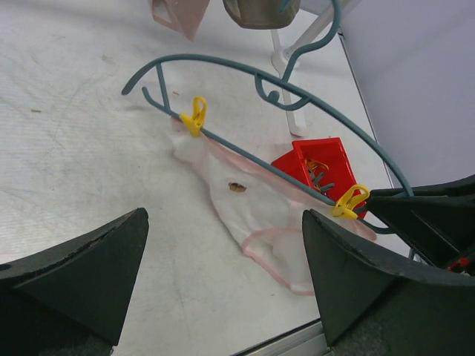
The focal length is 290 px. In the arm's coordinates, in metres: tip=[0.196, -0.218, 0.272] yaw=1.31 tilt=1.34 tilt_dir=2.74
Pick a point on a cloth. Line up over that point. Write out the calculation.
Cloth: at (252, 203)
Spot straight below the gripper: (124, 267)
Gap right in the image ≈ 0.125 m
Gap up in the image ≈ 0.079 m
Image right, in the arm's axes = (cos(yaw), sin(yaw)) = (cos(1.31), sin(1.31)) = (0.258, 0.966)
Image up, in the arm's axes = (-sin(yaw), cos(yaw)) = (-0.966, 0.258)
Move = gap right · image right + gap up · image up = 0.125 · (0.258, 0.966) + 0.079 · (-0.966, 0.258) = (-0.044, 0.141) m
New position = tip + move = (0.196, -0.218) + (-0.044, 0.141) = (0.152, -0.077) m
Length of the move = √((-0.044)² + 0.141²) = 0.148 m
Already lined up (within 0.02 m)? 0.148 ≥ 0.02, so no
